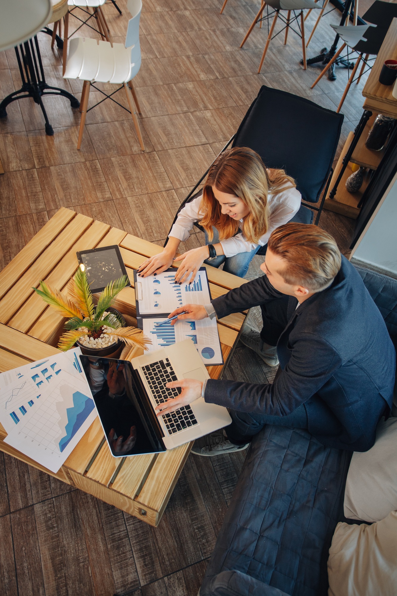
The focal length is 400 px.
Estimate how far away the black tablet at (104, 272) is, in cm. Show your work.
Endpoints: (88, 249), (102, 291)
True size ≈ 19.0 cm
Size in the image = √((102 - 88)² + (291 - 249)²) = 44 px
Depth = focal length × true size / size in the image = 400 × 19.0 / 44 = 172.7 cm
